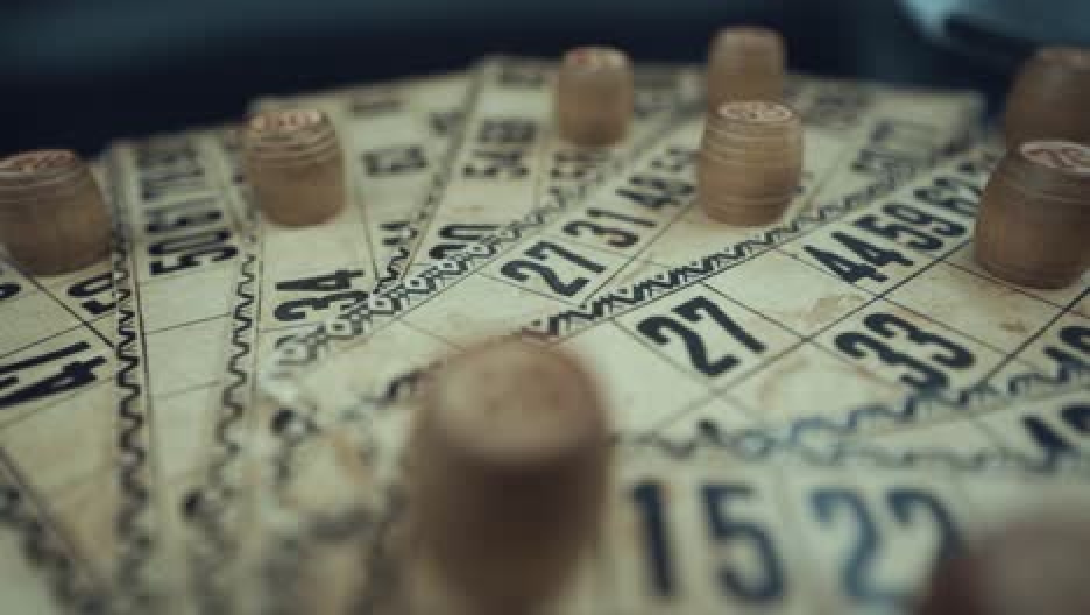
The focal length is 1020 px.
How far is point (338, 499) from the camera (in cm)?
14.5
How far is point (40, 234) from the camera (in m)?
0.196
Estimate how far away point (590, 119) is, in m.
0.246
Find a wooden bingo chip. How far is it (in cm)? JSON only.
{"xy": [748, 161], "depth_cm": 20.1}
